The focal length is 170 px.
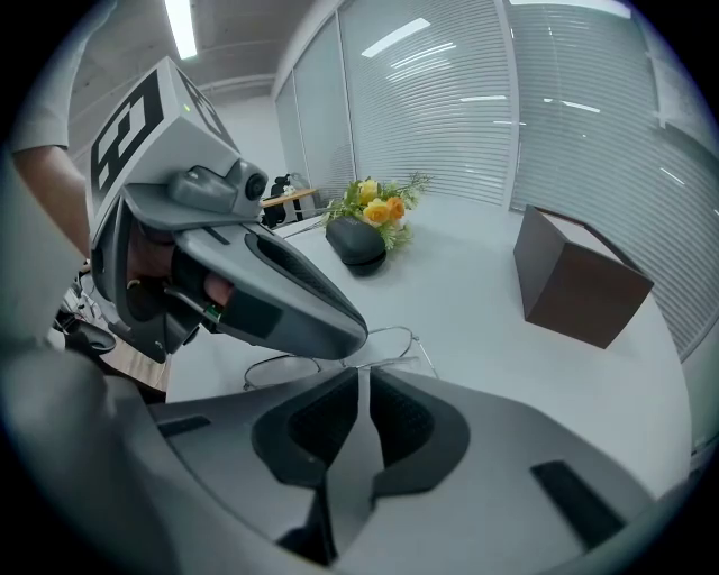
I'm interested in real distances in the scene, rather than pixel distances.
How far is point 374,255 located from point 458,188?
74.8 cm

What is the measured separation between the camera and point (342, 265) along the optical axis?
10.80 inches

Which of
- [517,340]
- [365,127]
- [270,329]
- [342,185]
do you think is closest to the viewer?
[270,329]

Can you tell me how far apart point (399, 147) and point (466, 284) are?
0.995m

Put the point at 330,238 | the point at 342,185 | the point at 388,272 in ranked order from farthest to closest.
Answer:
the point at 342,185
the point at 330,238
the point at 388,272

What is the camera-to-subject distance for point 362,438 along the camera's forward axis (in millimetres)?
92

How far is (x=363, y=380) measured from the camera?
136 mm

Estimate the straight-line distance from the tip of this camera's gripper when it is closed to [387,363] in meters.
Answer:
0.042

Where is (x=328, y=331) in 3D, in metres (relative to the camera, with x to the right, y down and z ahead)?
(-0.017, 0.022, 0.080)

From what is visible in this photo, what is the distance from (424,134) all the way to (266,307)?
3.372 feet

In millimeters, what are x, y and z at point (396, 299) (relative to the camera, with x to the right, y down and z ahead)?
(38, 16, 201)

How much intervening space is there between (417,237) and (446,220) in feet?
0.535

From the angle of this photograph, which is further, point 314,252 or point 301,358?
point 314,252

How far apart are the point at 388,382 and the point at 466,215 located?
22.25 inches

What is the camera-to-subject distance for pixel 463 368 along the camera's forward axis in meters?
0.122

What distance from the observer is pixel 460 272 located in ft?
0.762

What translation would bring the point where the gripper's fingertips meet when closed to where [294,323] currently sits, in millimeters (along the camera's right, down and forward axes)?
(-23, -36, -37)

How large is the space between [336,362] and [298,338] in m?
0.081

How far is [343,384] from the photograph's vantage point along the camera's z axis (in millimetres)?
91

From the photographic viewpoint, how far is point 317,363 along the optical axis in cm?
14.1

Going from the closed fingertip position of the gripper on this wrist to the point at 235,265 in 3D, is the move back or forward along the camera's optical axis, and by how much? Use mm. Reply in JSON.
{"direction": "back", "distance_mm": 53}

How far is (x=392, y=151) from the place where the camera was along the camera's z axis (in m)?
0.857

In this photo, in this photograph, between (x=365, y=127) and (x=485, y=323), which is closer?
(x=485, y=323)

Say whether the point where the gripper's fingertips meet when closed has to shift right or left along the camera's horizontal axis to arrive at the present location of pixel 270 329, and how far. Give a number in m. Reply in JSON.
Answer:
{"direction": "left", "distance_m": 0.033}

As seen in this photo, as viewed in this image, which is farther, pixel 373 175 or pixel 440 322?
pixel 373 175

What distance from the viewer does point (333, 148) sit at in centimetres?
130.3

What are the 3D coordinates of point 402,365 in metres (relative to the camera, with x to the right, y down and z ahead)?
(0.032, 0.067, 0.134)
